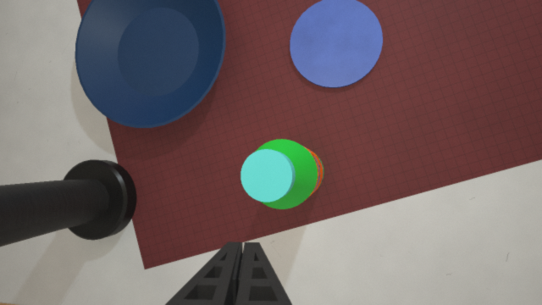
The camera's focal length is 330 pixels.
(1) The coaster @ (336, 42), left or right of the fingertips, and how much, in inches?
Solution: right by 2.8 inches
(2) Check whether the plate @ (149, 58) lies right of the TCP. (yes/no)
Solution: no
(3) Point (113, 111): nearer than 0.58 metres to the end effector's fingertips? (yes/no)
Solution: yes
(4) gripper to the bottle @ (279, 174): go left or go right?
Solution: right
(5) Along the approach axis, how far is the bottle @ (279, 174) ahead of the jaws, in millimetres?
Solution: 77 millimetres
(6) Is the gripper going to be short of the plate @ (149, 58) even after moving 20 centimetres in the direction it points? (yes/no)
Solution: yes
